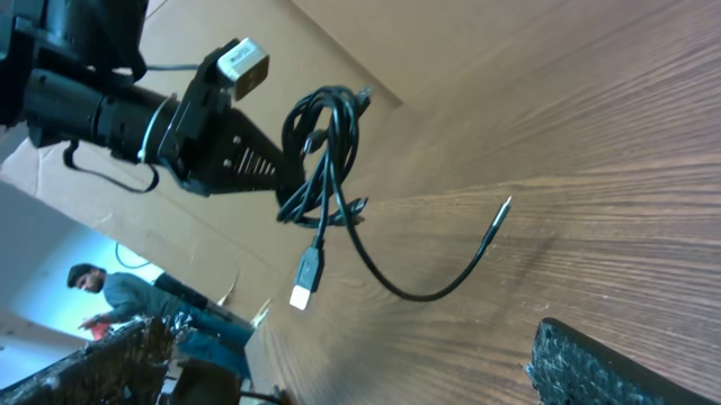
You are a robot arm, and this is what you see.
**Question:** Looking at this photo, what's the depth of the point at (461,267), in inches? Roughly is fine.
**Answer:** I'd say 15 in.

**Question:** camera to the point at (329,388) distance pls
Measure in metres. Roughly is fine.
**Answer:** It's 0.47 m away.

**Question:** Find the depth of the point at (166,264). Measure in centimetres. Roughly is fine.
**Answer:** Roughly 92 cm from the viewpoint.

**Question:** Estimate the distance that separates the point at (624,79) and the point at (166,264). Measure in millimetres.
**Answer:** Best guess: 972 mm.

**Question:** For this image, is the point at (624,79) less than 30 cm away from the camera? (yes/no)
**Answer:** No

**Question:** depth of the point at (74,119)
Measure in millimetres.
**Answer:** Approximately 264 mm.

